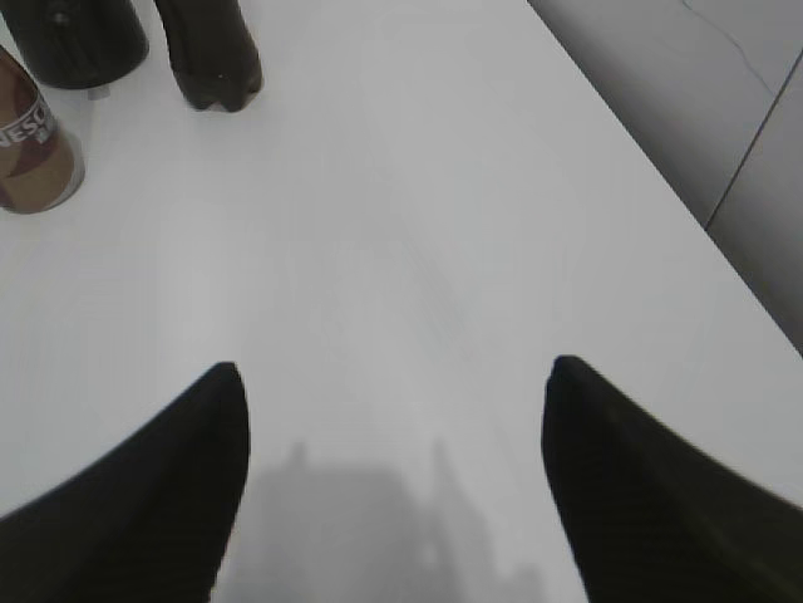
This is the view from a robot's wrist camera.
Operator: Give the fingertip-relative position of the coffee bottle at (31, 140), gripper frame. Roughly is fine.
Robot: 0.19 metres to the left / 0.00 metres up / 0.23 metres forward.
